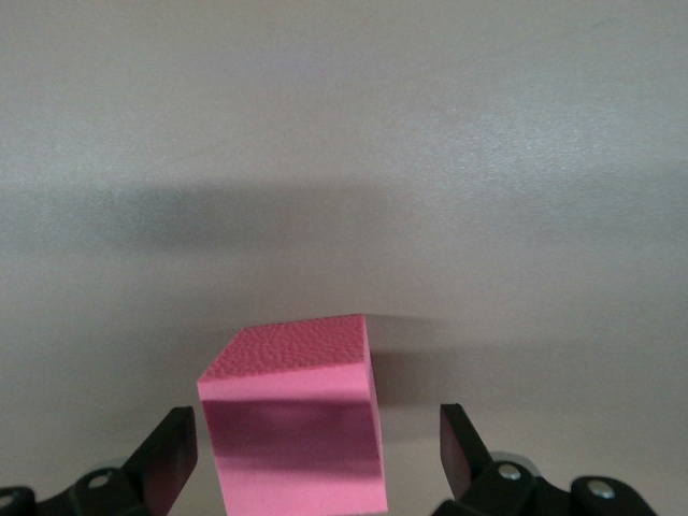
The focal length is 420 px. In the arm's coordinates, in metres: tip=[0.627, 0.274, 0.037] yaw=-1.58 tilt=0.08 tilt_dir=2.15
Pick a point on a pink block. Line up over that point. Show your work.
Pink block: at (287, 392)
Where the gripper would land: (319, 411)
Error right in the picture ≈ -0.007 m
Error up in the picture ≈ 0.021 m
Picture right, in the arm's axes = (cos(yaw), sin(yaw)) = (cos(-1.58), sin(-1.58)) = (-0.009, -1.000)
Picture up, in the arm's axes = (-sin(yaw), cos(yaw)) = (1.000, -0.009)
Move = error right × picture right + error up × picture up = -0.007 × (-0.009, -1.000) + 0.021 × (1.000, -0.009) = (0.021, 0.007) m
Target = tip + move = (0.627, 0.274) + (0.021, 0.007) = (0.648, 0.281) m
Length of the move = √(0.021² + 0.007²) = 0.022 m
Lined up before the move (within 0.02 m)? 0.022 ≥ 0.02, so no
